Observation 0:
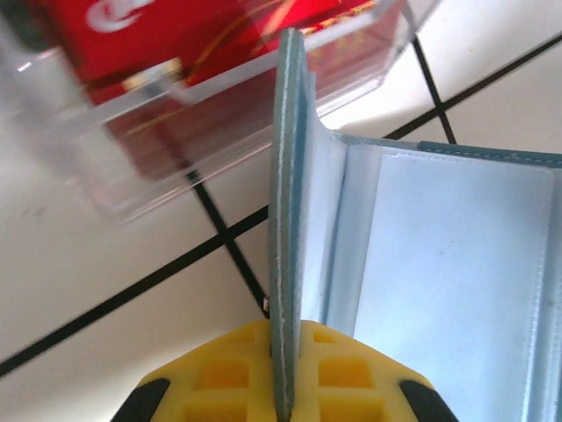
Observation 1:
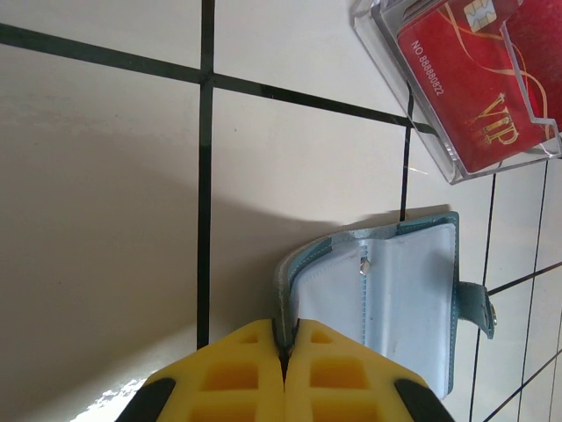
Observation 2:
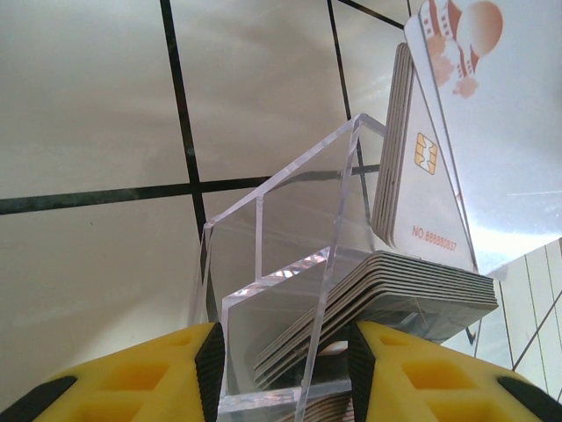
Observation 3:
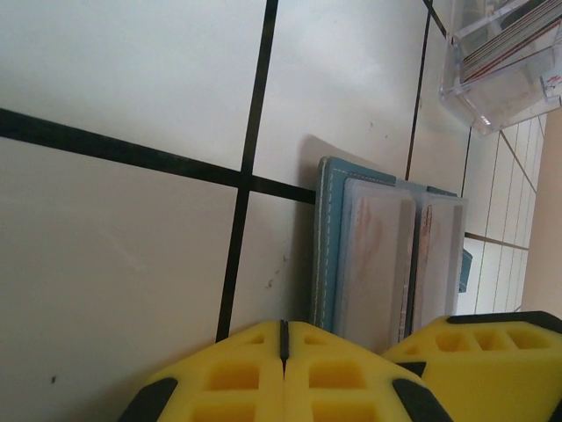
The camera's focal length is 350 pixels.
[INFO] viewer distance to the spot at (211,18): 7.3 centimetres.
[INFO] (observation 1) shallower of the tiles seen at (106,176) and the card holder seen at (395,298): The tiles.
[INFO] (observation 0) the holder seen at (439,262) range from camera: 11.5 centimetres.
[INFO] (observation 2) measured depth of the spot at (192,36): 12.9 centimetres.
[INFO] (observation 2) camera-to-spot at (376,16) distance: 22.1 centimetres.
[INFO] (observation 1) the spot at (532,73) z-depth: 12.9 centimetres.
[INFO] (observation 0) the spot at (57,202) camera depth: 9.5 centimetres.
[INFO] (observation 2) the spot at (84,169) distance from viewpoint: 10.1 centimetres.
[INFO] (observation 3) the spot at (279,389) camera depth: 6.1 centimetres.
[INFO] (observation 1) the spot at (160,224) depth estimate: 9.4 centimetres.
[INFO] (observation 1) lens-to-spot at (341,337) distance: 8.0 centimetres.
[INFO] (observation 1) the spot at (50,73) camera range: 7.5 centimetres.
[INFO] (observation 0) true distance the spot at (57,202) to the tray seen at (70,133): 1.9 centimetres.
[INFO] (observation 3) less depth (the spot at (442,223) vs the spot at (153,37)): The spot at (153,37).
